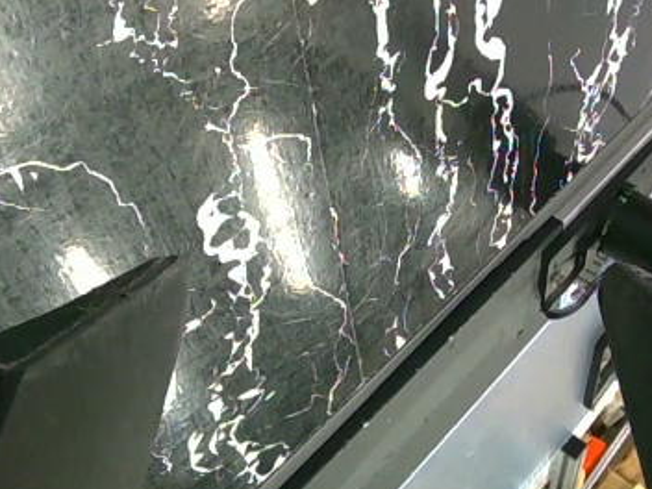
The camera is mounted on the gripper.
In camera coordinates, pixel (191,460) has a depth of 0.36 metres.
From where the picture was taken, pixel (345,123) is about 0.31 metres away.
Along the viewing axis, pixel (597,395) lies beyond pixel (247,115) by 0.65 metres.
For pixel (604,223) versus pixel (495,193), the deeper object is pixel (604,223).
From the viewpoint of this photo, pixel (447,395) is 0.55 metres away.
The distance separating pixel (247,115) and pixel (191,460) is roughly 0.18 metres.
